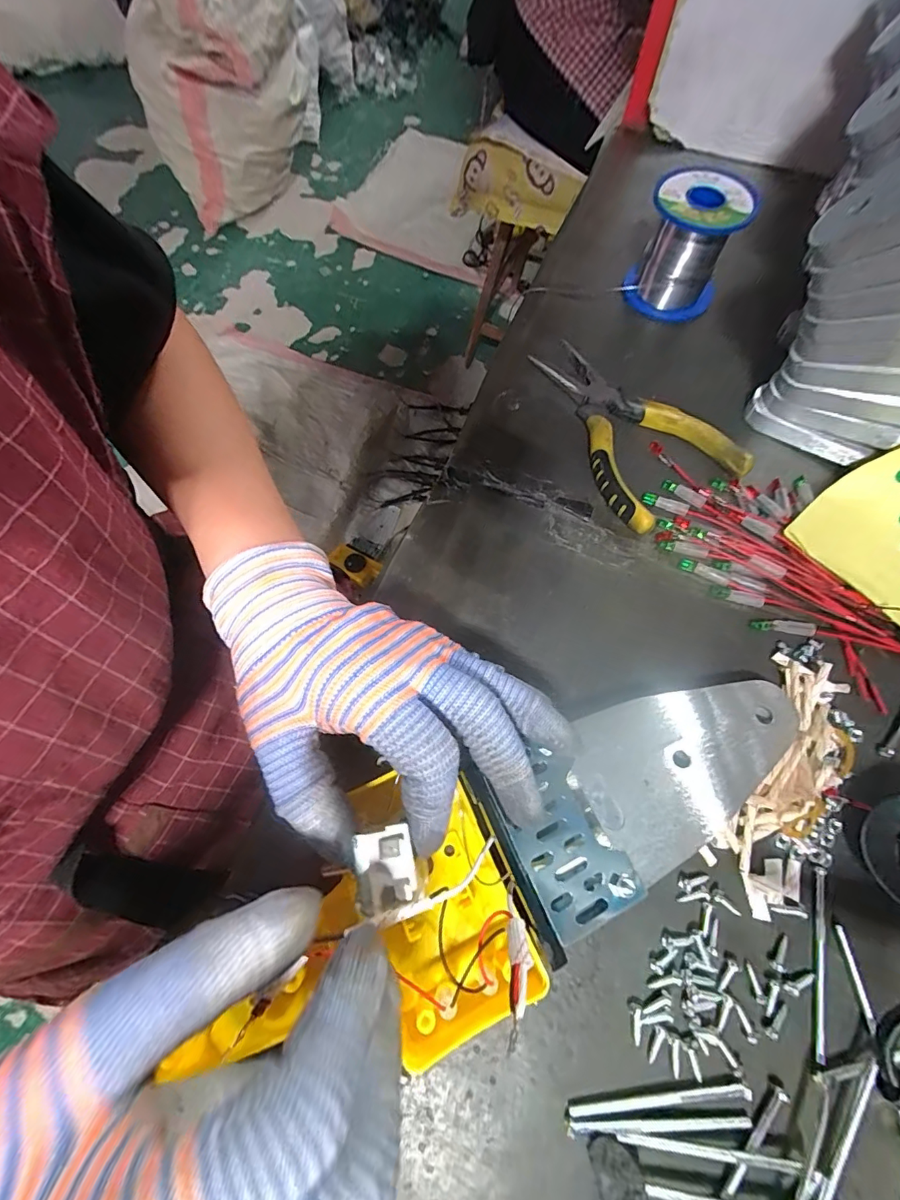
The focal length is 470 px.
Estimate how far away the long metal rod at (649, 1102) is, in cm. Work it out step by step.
Edges: (567, 1106), (751, 1092)
True span across the view ≈ 7.2 cm
Apparent span = √((751 - 567)² + (1106 - 1092)²) = 185 px
Distance = focal length · true span / apparent span = 470 · 7.2 / 185 = 18.3 cm
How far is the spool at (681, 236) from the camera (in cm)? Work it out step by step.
Edges: (721, 171), (645, 316)
True span across the view ≈ 11.5 cm
Apparent span = √((721 - 645)² + (316 - 171)²) = 164 px
Distance = focal length · true span / apparent span = 470 · 11.5 / 164 = 33.0 cm
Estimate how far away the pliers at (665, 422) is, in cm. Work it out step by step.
Edges: (534, 356), (640, 534)
True span across the view ≈ 13.3 cm
Apparent span = √((640 - 534)² + (534 - 356)²) = 207 px
Distance = focal length · true span / apparent span = 470 · 13.3 / 207 = 30.2 cm
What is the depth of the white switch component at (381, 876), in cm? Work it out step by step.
Edges: (385, 827), (385, 914)
True span across the view ≈ 3.2 cm
Apparent span = 914 - 827 = 87 px
Distance = focal length · true span / apparent span = 470 · 3.2 / 87 = 17.3 cm
